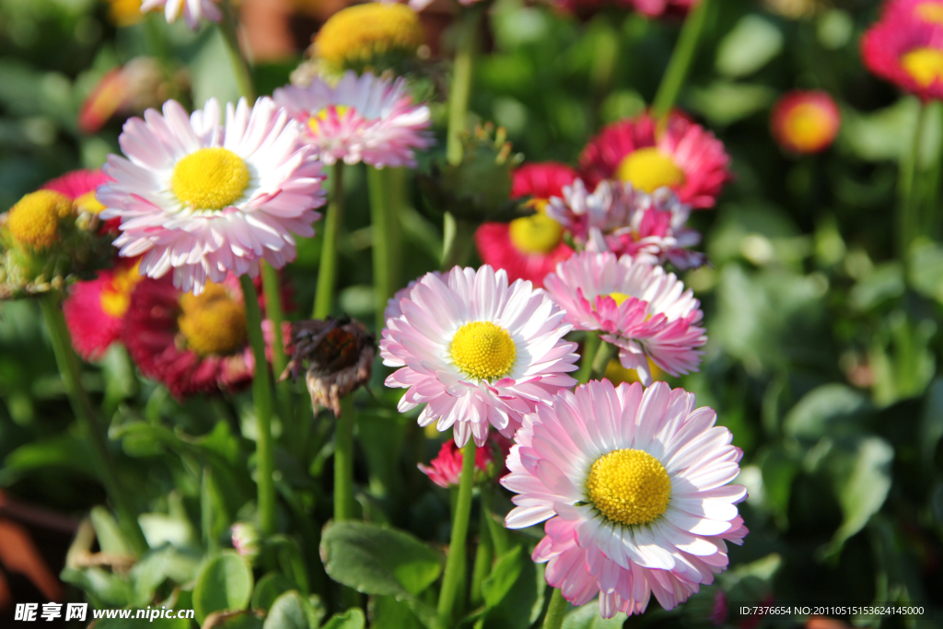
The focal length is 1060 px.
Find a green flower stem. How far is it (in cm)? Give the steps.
Position in the image: (261, 409)
Opposite edges: (247, 275), (270, 534)
Size in the image = sqrt((270 - 247)^2 + (534 - 275)^2) = 260 px
Actual size ≈ 5.1 cm
Distance from the camera = focal length * actual size / size in the image = 1060 * 5.1 / 260 = 20.8 cm
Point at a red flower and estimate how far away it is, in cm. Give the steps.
Position in the image: (190, 336)
Opposite edges: (127, 309), (253, 364)
Size in the image = sqrt((253 - 127)^2 + (364 - 309)^2) = 137 px
Actual size ≈ 3.1 cm
Distance from the camera = focal length * actual size / size in the image = 1060 * 3.1 / 137 = 24.0 cm
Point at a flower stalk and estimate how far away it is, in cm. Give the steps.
Position in the image: (89, 418)
Opposite edges: (44, 296), (139, 553)
Size in the image = sqrt((139 - 44)^2 + (553 - 296)^2) = 274 px
Actual size ≈ 5.7 cm
Distance from the camera = focal length * actual size / size in the image = 1060 * 5.7 / 274 = 22.1 cm
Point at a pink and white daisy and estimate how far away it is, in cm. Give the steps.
Position in the image: (627, 494)
Opposite edges: (529, 414), (721, 571)
Size in the image = sqrt((721 - 529)^2 + (571 - 414)^2) = 248 px
Actual size ≈ 3.9 cm
Distance from the camera = focal length * actual size / size in the image = 1060 * 3.9 / 248 = 16.7 cm
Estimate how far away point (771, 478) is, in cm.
26.2
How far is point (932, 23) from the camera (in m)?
0.322
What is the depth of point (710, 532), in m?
0.164
